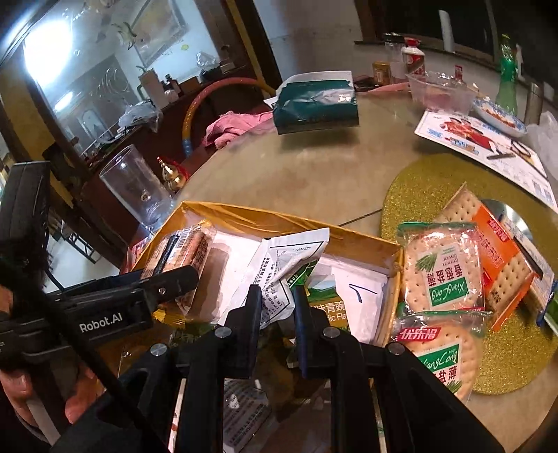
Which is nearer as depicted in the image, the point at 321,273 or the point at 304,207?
the point at 321,273

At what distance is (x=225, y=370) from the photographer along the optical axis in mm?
65

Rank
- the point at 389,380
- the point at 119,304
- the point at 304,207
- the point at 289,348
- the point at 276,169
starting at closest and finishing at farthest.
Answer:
the point at 389,380, the point at 119,304, the point at 289,348, the point at 304,207, the point at 276,169

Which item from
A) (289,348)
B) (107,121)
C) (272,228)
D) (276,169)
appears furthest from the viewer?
(107,121)

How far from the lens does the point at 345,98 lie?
27.0cm

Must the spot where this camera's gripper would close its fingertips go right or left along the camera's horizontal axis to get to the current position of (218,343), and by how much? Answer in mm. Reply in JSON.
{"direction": "left", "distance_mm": 23}

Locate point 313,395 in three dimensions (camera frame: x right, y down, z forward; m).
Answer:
(0.023, 0.101, 0.108)

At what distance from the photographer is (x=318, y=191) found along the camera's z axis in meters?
0.280

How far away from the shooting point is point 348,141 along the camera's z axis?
32.8cm

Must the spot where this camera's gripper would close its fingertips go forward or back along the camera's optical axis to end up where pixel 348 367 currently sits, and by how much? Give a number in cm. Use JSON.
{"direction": "back", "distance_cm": 7.0}

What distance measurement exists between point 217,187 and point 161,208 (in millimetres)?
105

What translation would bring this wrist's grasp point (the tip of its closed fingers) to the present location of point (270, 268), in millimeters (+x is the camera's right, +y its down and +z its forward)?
(-5, -15, 11)

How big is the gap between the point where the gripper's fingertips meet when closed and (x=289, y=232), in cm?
6.2

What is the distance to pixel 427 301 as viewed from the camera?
11.4 cm

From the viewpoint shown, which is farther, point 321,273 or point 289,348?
point 321,273

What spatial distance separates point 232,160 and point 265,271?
31.7 cm

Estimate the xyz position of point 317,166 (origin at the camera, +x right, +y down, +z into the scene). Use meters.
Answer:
(0.062, -0.105, 0.310)

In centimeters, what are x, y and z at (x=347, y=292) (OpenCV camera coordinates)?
(5.4, 4.3, 15.5)

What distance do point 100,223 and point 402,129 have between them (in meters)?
1.252

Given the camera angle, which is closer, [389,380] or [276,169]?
[389,380]

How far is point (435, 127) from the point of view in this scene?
258 mm

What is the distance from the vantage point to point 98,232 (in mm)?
858

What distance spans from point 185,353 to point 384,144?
37.0 centimetres

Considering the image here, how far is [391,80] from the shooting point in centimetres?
44.6

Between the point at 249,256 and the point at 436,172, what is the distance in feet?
0.832

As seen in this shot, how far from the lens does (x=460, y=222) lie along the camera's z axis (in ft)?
0.419

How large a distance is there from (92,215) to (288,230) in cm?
112.2
